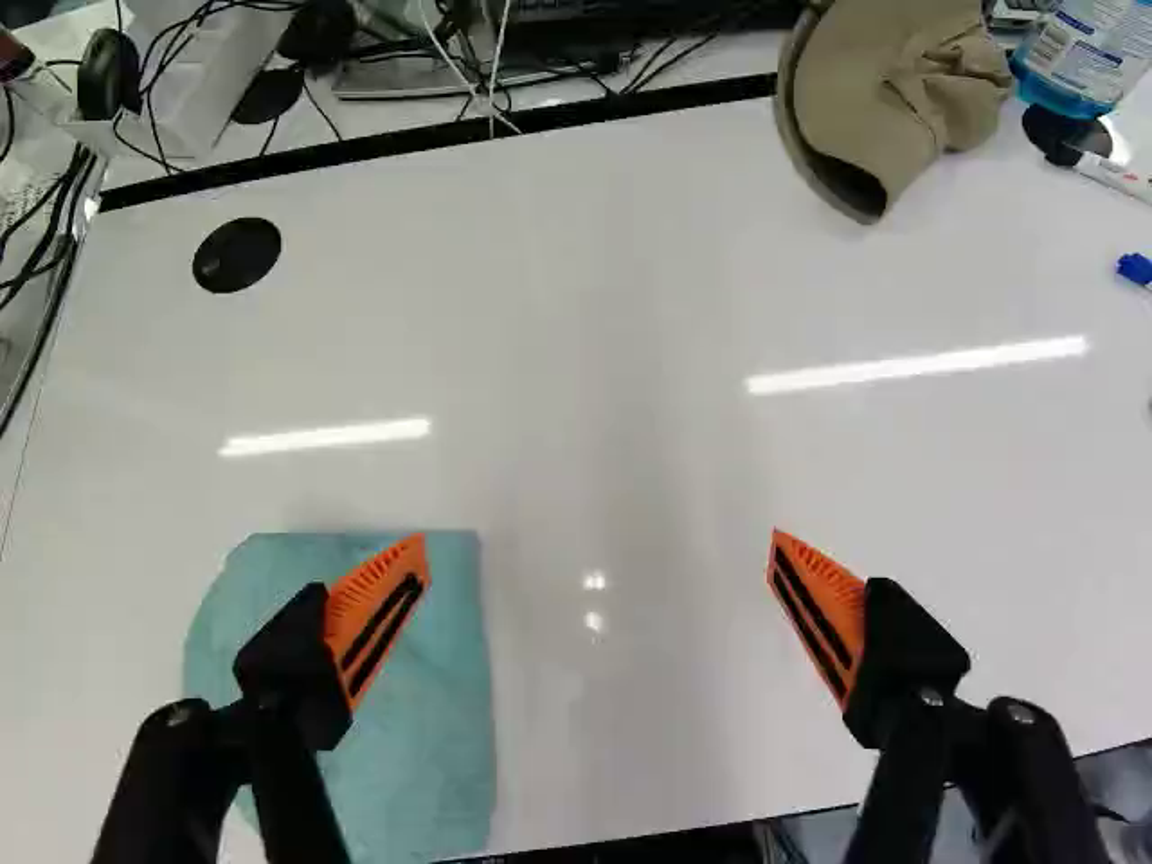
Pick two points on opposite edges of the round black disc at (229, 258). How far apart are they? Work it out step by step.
True span ≈ 9.3 cm
Opposite edges: (193, 277), (280, 233)
Apparent span = √((280 - 193)² + (277 - 233)²) = 97 px
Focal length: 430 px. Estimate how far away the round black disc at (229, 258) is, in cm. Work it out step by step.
Distance from the camera = focal length × true span / apparent span = 430 × 9.3 / 97 = 41.2 cm
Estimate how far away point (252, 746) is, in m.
0.09
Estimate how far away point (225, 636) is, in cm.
26.1
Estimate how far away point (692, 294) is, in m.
0.37
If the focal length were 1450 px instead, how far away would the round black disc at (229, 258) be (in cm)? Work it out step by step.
Distance from the camera = focal length × true span / apparent span = 1450 × 9.3 / 97 = 139.0 cm
